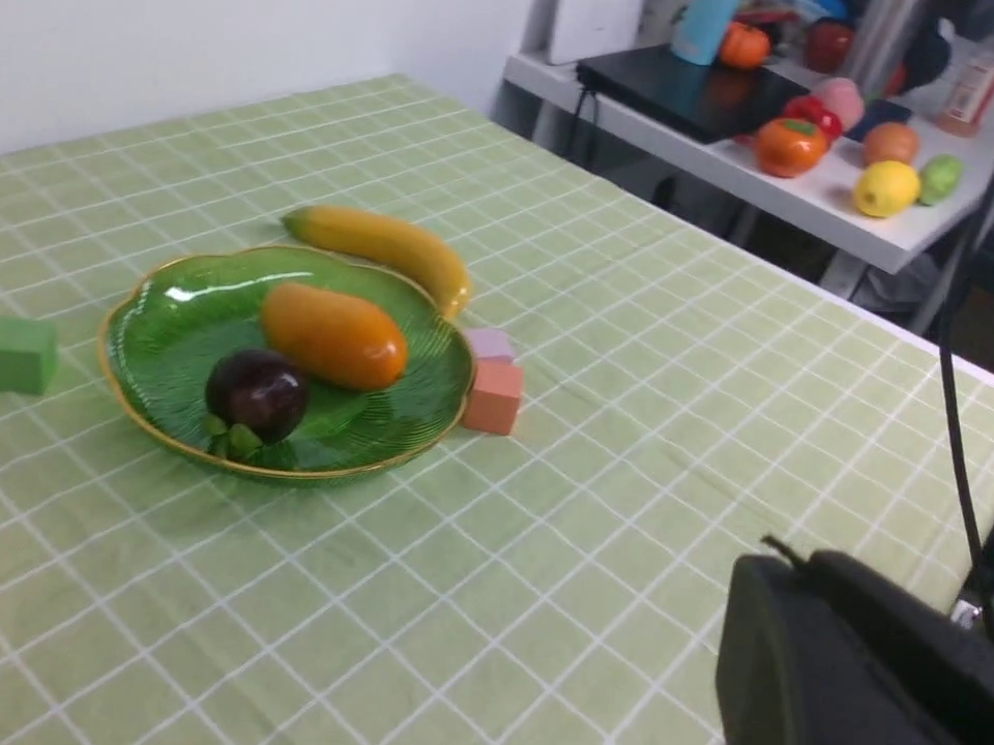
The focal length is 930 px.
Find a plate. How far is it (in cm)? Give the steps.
Pixel: (185, 322)
Opposite edges: (107, 315), (462, 412)
Size in the image = √((462 − 107)² + (412 − 315)²) = 368 px
Physical size ≈ 24.8 cm
Depth = focal length × physical size / size in the image = 930 × 24.8 / 368 = 62.7 cm
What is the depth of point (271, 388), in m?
0.571
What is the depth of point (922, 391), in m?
0.844
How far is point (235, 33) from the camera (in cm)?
96.2
